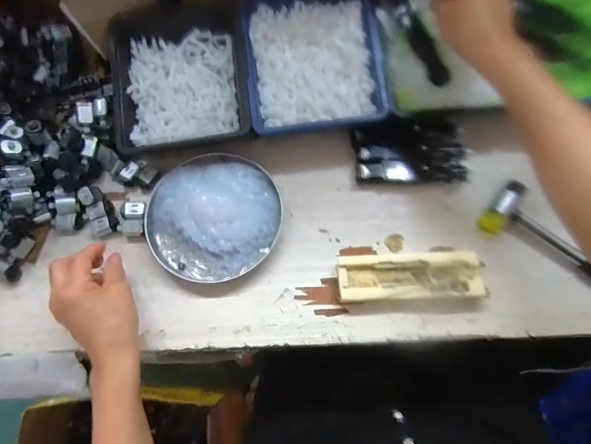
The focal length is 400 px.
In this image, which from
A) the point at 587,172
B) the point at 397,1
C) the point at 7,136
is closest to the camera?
the point at 587,172

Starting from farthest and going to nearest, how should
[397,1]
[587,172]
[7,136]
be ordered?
1. [397,1]
2. [7,136]
3. [587,172]

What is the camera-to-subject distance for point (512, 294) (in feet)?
1.356

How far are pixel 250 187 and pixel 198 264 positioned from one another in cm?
10.0

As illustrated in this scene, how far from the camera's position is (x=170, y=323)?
0.402 m

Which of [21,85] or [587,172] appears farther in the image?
[21,85]

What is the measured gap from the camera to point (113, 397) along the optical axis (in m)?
0.321

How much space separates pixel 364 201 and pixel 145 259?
24.8cm

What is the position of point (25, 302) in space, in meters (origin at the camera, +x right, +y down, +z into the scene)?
(-0.293, 0.087, 0.421)

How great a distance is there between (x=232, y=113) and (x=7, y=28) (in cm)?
28.4

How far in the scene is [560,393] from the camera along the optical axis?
2.666ft

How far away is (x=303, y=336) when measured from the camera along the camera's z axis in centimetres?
39.8

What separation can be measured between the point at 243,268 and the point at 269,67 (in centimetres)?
22.5

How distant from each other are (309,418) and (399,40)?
43.7cm

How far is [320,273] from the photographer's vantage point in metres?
0.419

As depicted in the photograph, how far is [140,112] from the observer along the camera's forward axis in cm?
44.0

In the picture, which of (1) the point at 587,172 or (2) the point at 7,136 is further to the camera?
(2) the point at 7,136

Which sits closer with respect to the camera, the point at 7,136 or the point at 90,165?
the point at 7,136

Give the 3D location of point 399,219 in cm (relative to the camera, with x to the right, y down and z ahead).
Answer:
(11.3, -0.3, 43.6)

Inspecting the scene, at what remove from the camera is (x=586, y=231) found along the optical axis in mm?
304

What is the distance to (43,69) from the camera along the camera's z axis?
462 millimetres

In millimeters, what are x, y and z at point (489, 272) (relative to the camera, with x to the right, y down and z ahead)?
(201, 52, 418)

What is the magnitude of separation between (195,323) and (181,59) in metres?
0.303
